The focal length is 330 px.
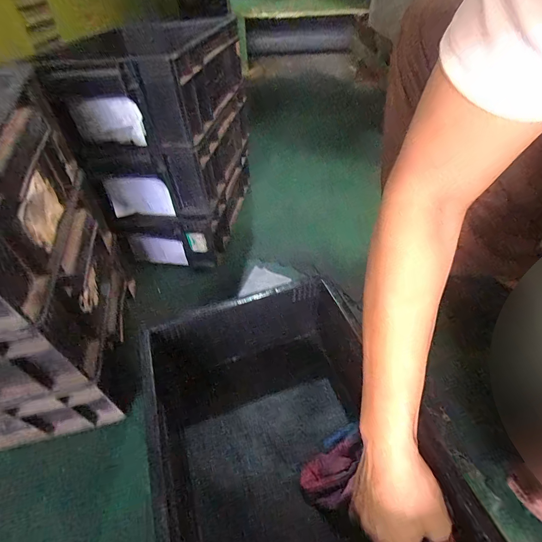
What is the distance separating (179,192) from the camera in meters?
0.511

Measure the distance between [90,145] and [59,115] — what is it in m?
0.048

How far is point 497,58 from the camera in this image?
16.4 cm

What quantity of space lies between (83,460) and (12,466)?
0.075 meters

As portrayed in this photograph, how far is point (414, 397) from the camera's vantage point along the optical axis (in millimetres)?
273

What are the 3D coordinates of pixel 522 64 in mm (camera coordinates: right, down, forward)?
(123, -101, 160)

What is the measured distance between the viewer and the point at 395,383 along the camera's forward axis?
10.88 inches

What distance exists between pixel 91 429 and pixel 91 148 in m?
0.377

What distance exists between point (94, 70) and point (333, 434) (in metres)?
0.517

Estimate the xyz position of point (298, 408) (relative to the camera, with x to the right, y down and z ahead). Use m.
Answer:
(0.036, 0.178, 0.422)

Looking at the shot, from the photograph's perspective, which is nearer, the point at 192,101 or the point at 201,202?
the point at 192,101

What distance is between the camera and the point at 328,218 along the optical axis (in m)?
0.939

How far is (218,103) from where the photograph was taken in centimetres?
59.1

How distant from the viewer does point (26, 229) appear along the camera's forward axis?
0.281 meters

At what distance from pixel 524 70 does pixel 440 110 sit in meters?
0.051

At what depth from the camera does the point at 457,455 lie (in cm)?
39.0

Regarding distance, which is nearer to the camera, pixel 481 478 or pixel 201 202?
pixel 481 478

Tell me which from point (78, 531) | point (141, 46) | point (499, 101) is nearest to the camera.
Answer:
point (499, 101)

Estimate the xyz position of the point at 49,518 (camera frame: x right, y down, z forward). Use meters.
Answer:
(-0.233, 0.261, 0.346)

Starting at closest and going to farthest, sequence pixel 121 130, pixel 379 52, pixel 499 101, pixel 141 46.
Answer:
pixel 499 101
pixel 121 130
pixel 141 46
pixel 379 52

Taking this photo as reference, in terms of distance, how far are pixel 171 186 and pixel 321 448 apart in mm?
414

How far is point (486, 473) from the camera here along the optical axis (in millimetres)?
373

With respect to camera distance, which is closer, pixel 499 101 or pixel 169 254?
pixel 499 101
